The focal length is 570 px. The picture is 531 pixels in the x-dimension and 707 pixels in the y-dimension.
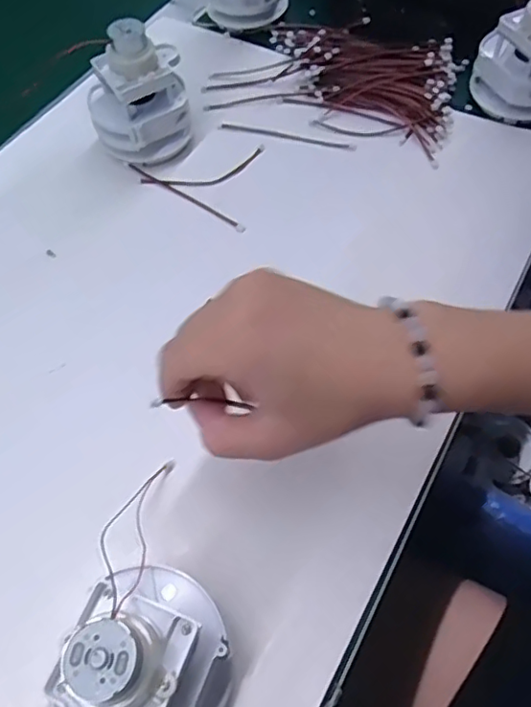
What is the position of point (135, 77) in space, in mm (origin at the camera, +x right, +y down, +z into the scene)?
(-86, -183, 375)

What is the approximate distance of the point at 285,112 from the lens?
0.444 metres

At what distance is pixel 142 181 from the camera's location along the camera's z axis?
410mm

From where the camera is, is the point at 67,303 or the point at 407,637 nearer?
the point at 67,303

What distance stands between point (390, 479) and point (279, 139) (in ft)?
0.868

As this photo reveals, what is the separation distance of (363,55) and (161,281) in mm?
245

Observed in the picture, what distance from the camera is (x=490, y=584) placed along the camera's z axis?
1.559ft

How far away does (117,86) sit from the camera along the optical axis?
0.376m

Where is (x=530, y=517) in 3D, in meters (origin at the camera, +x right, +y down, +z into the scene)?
(0.212, 0.131, 0.454)

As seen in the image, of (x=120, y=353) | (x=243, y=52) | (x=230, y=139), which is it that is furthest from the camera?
(x=243, y=52)

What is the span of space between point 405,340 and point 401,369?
12 mm

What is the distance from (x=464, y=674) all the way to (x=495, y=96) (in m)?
0.454

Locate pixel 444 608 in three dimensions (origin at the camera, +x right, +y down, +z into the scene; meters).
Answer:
(0.150, 0.215, 0.477)

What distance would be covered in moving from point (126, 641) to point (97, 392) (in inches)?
7.90

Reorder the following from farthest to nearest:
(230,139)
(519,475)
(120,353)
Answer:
(519,475), (230,139), (120,353)

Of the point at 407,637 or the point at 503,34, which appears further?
the point at 407,637

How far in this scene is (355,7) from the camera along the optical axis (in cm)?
50.4

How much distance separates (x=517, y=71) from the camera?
0.406 meters

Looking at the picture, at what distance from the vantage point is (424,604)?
1.575 ft

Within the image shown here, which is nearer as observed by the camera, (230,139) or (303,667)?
(303,667)

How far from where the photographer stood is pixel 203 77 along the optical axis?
0.469m

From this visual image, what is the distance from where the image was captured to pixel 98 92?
40.2 centimetres

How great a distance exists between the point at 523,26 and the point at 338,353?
324mm
